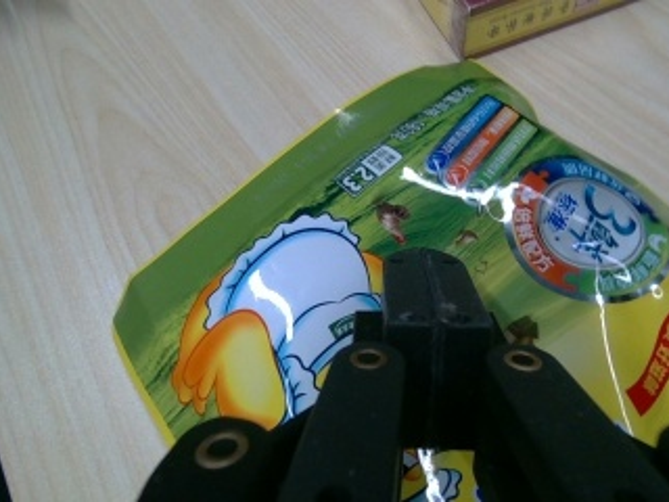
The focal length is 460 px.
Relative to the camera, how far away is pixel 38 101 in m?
0.19

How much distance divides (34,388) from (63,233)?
0.169 feet

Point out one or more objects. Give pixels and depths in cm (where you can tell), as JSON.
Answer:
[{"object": "green-and-yellow snack pouch", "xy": [473, 210], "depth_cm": 12.9}, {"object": "small white label", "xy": [379, 166]}, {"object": "round blue-and-white seal", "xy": [588, 231], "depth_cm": 11.9}]

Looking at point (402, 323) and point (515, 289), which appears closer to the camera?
point (402, 323)

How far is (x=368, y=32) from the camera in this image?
180mm

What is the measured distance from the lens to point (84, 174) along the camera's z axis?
17.2cm

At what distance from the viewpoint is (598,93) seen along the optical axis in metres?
0.15

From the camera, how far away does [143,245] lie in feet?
0.51

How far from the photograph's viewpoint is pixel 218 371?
12.9cm

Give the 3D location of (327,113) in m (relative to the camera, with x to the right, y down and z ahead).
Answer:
(-0.002, -0.050, 0.166)

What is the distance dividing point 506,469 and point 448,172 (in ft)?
0.30

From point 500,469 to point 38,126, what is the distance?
20.1 cm

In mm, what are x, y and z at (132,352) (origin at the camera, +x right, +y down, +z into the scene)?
(-59, 30, 140)

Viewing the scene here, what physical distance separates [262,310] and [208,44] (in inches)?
4.79

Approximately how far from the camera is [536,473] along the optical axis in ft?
0.17

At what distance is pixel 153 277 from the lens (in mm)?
149

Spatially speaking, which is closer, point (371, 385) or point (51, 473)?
point (371, 385)

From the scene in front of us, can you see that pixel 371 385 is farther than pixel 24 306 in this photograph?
No
